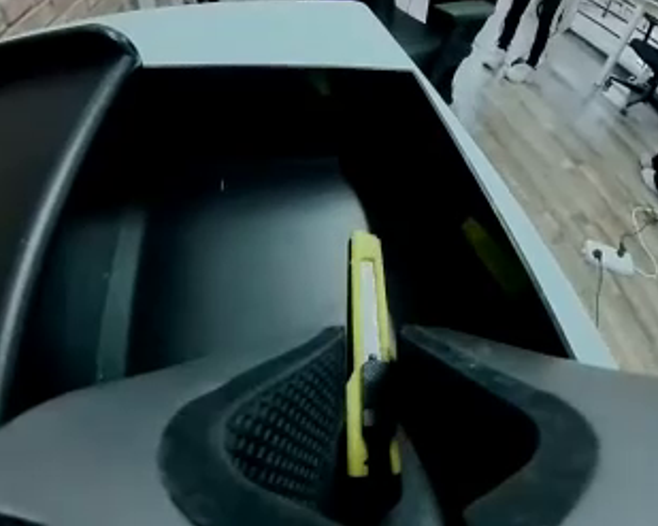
In this image, the depth of pixel (624,196) is roughly 1.22m.
The actual distance between pixel (629,84) and pixel (473,64) is close to 1.43m.
As the crow flies, pixel (639,297) to pixel (593,209) is 0.45m.
Pixel (629,84) lies at roughly 1.64m from the camera.
The camera sees pixel (639,297) at a depth of 0.98m.
The picture puts pixel (593,209) at a depth of 1.18m.
